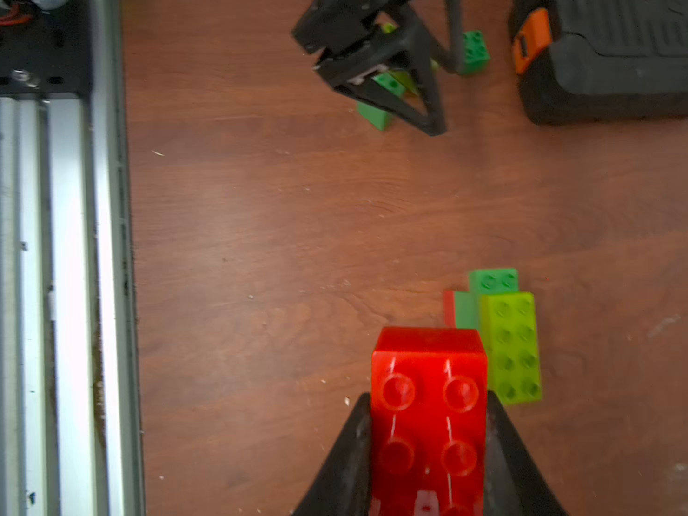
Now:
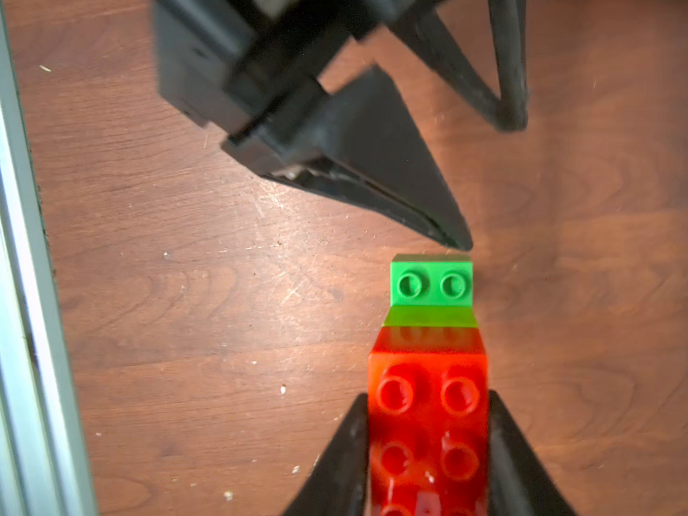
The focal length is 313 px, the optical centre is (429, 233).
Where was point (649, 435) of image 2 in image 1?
[595, 396]
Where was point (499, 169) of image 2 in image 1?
[493, 227]
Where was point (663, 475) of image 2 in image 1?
[607, 423]
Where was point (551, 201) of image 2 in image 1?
[524, 246]
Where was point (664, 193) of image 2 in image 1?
[582, 240]
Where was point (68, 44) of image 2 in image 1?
[183, 137]
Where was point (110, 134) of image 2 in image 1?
[211, 203]
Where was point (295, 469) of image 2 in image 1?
hidden
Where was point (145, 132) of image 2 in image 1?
[243, 202]
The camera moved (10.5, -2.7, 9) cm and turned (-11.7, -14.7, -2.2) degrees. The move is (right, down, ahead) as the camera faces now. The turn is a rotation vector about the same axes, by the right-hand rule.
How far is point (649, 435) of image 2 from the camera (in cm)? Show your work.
Match in image 1: (595, 396)
Lens distortion: small, but non-square pixels can throw off triangulation
Depth ≈ 22.2 cm
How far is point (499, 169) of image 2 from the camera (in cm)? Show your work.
Match in image 1: (493, 227)
Lens distortion: small
Corrected for the turn = (493, 227) rotated by (11.7, 14.7, 2.2) degrees = (588, 162)
Parallax in x = 588 - 499 = 89 px
Pixels from centre = 588 - 429 = 159 px
Depth = (focal length * move right - pixels from centre * move ahead) / parallax = (313 * 10.5 - 159 * 9) / 89 = (3286.5 - 1431) / 89 = 1855.5 / 89 = 20.8 cm
